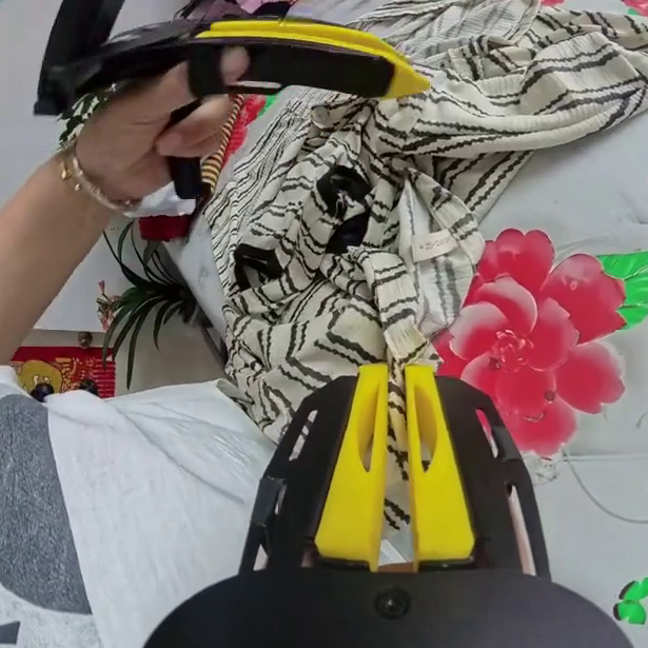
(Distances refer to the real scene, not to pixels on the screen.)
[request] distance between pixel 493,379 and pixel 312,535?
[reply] 17.0 cm.
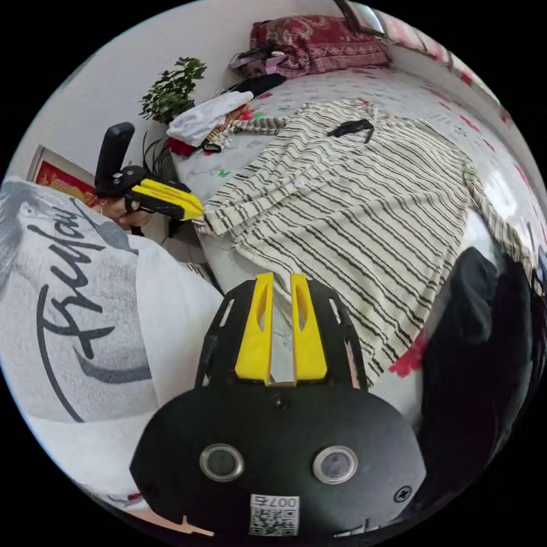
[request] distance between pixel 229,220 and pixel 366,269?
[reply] 30.7 cm.
